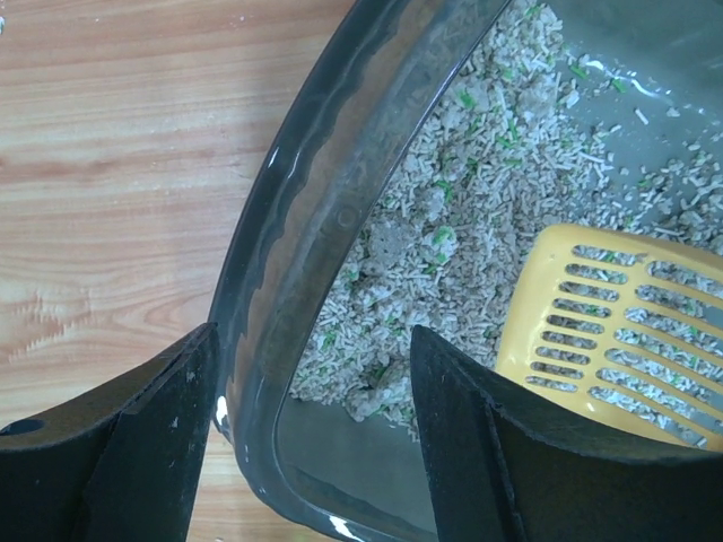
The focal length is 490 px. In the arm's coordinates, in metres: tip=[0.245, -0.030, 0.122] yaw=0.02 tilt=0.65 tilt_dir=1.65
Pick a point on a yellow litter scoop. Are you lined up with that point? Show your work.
Yellow litter scoop: pixel (646, 332)
Spot straight below the gripper: (314, 333)
Error right in the image ≈ 0.172 m
Error up in the image ≈ -0.033 m
Image right, in the arm's axes = (cos(yaw), sin(yaw)) = (cos(0.02), sin(0.02)) = (1.000, 0.020)
Image up, in the arm's axes = (-sin(yaw), cos(yaw)) = (-0.020, 1.000)
Move = error right × image right + error up × image up = 0.172 × (1.000, 0.020) + (-0.033) × (-0.020, 1.000) = (0.173, -0.030) m
Target = tip + move = (0.245, -0.030) + (0.173, -0.030) = (0.418, -0.060) m
Distance to move = √(0.173² + (-0.030)²) = 0.176 m
Lined up (within 0.02 m)? 0.176 ≥ 0.02, so no
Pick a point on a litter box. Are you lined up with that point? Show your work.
Litter box: pixel (694, 53)
Spot straight below the gripper: (314, 333)
Error right in the image ≈ 0.152 m
Error up in the image ≈ 0.097 m
Image right, in the arm's axes = (cos(yaw), sin(yaw)) = (cos(0.02), sin(0.02)) = (1.000, 0.020)
Image up, in the arm's axes = (-sin(yaw), cos(yaw)) = (-0.020, 1.000)
Move = error right × image right + error up × image up = 0.152 × (1.000, 0.020) + 0.097 × (-0.020, 1.000) = (0.150, 0.100) m
Target = tip + move = (0.245, -0.030) + (0.150, 0.100) = (0.395, 0.070) m
Distance to move = √(0.150² + 0.100²) = 0.180 m
Lined up (within 0.02 m)? 0.180 ≥ 0.02, so no
